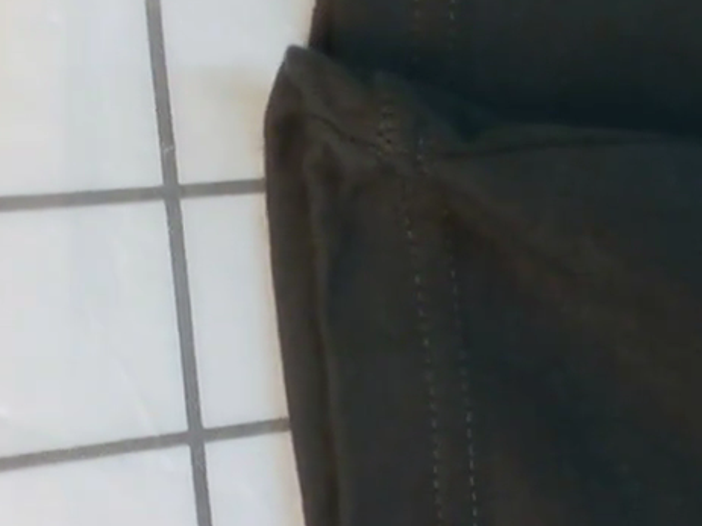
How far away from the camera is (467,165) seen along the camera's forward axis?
0.22 metres

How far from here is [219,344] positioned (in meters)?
0.21

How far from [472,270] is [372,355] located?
2.2cm

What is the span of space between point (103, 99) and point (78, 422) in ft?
0.16

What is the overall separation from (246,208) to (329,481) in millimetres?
45

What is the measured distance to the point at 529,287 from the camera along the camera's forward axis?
8.90 inches

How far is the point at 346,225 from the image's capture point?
0.22 metres

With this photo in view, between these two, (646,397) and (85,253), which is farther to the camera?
(646,397)

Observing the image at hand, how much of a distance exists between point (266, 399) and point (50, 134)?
5.2 centimetres

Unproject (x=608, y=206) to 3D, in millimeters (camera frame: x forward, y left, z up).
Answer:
(230, -43, 9)

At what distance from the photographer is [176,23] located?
0.687ft

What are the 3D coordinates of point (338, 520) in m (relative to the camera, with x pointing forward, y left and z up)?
(0.219, 0.002, -0.042)

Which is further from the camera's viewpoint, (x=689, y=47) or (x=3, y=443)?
(x=689, y=47)

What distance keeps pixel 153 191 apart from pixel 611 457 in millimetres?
90

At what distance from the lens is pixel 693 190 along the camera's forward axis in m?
0.23

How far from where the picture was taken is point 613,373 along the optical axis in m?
0.23

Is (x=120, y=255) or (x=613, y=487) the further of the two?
(x=613, y=487)

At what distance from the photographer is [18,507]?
20.4 cm

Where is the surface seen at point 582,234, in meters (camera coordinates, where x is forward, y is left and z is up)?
(0.229, -0.039, 0.005)

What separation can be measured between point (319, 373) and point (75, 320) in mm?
38

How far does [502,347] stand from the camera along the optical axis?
0.23 metres
